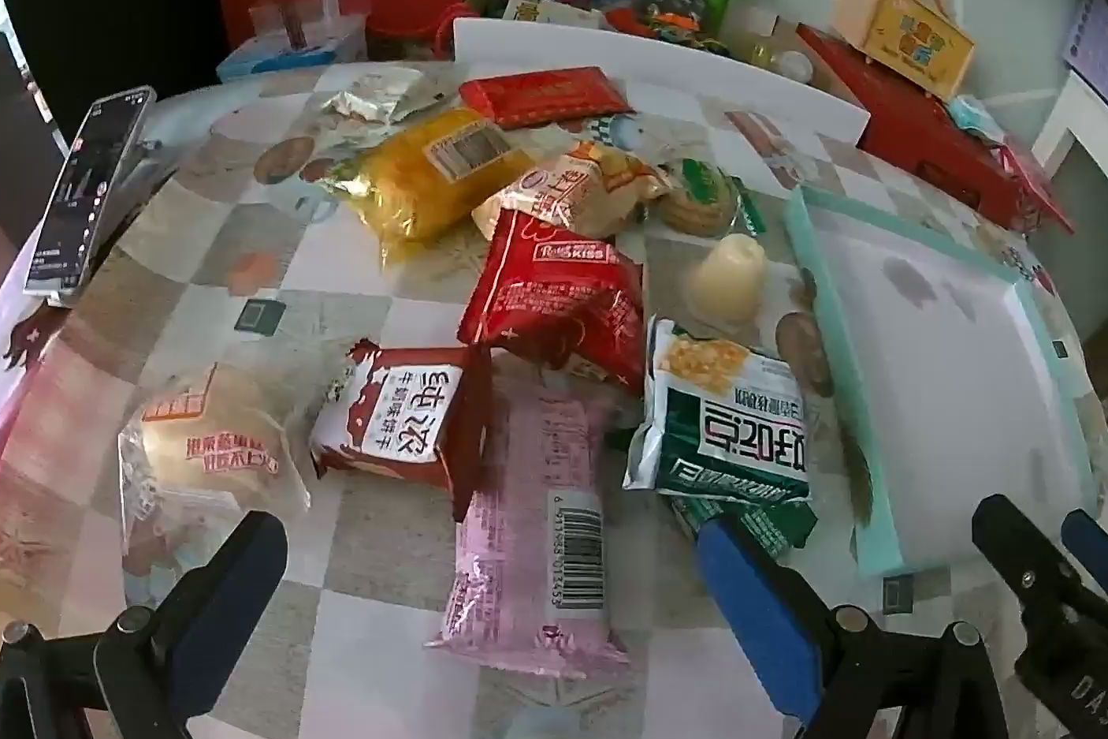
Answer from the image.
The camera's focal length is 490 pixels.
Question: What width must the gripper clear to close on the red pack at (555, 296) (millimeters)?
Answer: 63 mm

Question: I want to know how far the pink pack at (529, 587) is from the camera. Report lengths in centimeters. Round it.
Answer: 13 cm

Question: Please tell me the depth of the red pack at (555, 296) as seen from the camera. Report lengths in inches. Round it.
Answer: 6 in

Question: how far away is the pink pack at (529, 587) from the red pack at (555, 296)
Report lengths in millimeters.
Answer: 96 mm

